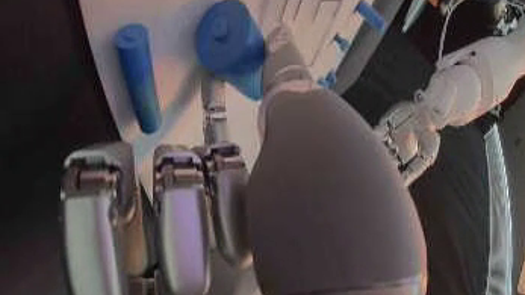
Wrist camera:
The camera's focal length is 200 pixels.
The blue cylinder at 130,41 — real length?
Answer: 4.6cm
